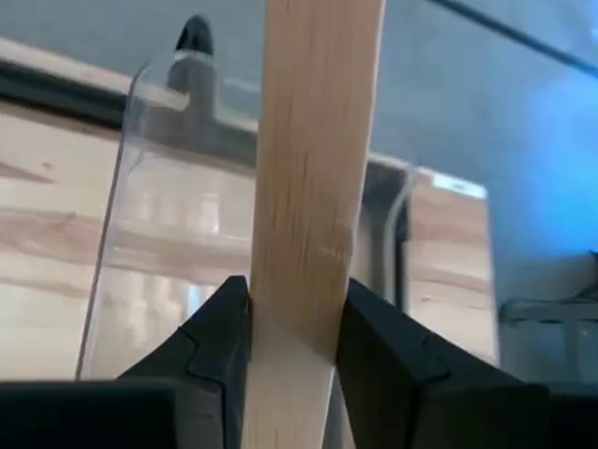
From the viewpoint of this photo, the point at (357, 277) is 0.353m away.
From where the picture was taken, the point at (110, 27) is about 1.180m away.
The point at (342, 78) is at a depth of 0.080m.
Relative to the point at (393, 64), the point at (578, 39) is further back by 0.704m.
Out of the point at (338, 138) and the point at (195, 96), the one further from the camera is the point at (195, 96).
